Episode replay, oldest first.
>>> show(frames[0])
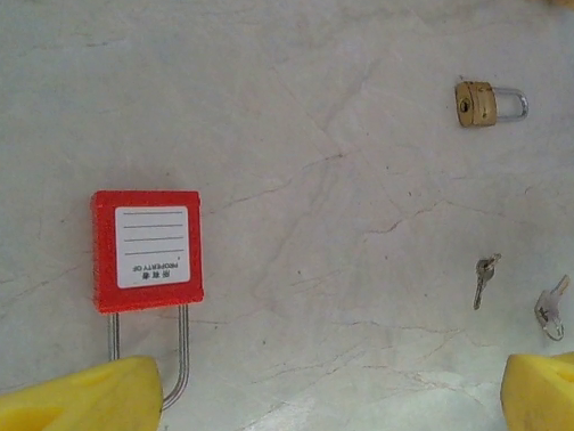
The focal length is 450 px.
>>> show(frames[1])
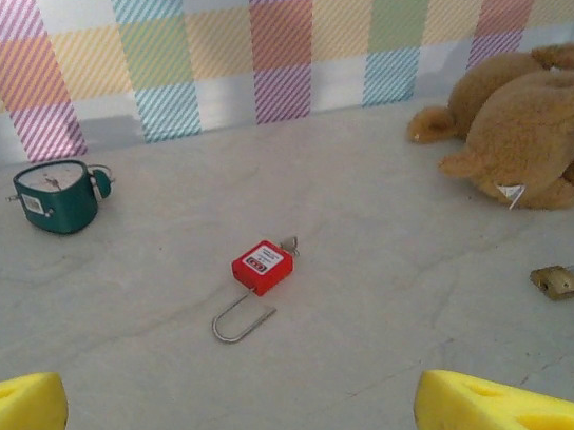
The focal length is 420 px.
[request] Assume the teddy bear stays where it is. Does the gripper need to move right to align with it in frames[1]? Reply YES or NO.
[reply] YES.
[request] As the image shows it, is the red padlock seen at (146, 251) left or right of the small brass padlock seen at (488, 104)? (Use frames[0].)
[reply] Left.
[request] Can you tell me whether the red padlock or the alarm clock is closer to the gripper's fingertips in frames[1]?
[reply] The red padlock.
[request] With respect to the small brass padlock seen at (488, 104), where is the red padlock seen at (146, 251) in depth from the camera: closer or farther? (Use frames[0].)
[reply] Closer.
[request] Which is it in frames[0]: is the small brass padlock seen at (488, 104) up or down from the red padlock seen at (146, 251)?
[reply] Up.
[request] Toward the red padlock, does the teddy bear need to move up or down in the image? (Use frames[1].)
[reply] Down.
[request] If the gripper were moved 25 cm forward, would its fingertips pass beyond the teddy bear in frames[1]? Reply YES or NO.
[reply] NO.
